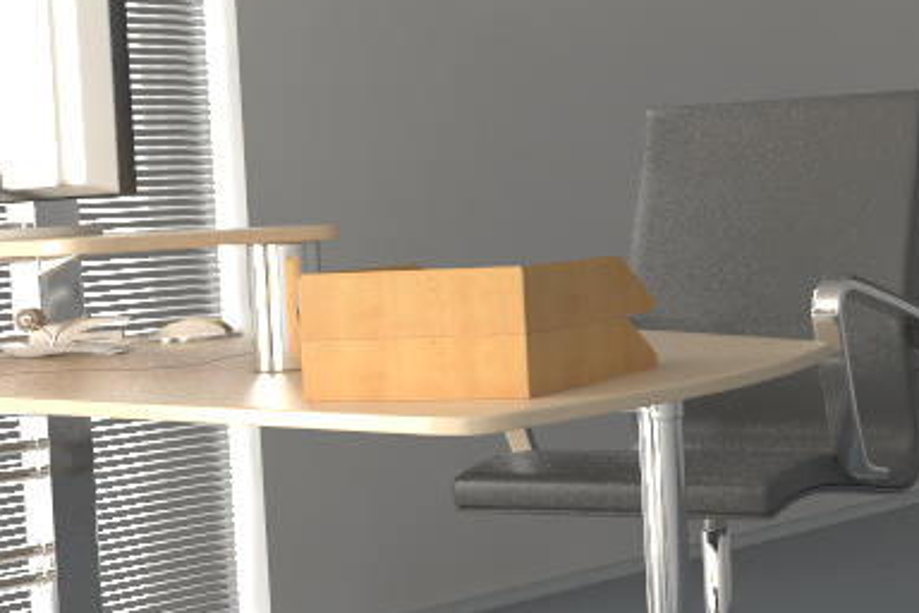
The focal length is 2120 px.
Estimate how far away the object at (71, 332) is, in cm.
289.4
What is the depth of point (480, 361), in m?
2.013
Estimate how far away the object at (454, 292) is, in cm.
204.1
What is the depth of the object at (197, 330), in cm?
305.6
